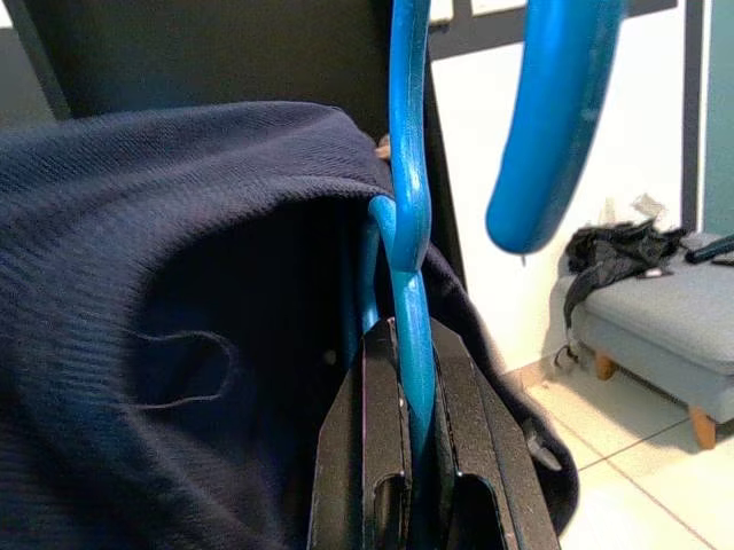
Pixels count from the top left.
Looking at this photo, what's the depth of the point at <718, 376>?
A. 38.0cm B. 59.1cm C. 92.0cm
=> C. 92.0cm
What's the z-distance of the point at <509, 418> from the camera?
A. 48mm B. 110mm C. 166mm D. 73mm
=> D. 73mm
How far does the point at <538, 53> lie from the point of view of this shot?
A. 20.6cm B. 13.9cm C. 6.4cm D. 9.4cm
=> C. 6.4cm
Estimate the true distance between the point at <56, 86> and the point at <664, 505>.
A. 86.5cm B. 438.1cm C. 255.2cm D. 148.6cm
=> D. 148.6cm
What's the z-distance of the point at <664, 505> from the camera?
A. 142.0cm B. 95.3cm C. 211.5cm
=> B. 95.3cm
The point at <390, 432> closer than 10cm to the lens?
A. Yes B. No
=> A. Yes
